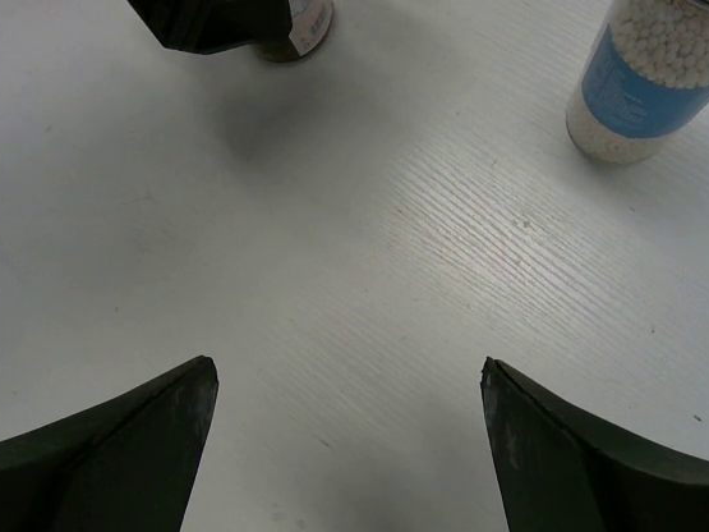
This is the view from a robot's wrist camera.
Query: left or right of the jaws: the small jar @ (663, 58)
Result: Easy: right.
Query: How far does the hand need to go straight ahead to be even with the small jar @ (663, 58)?
Result: Around 10.8 cm to go.
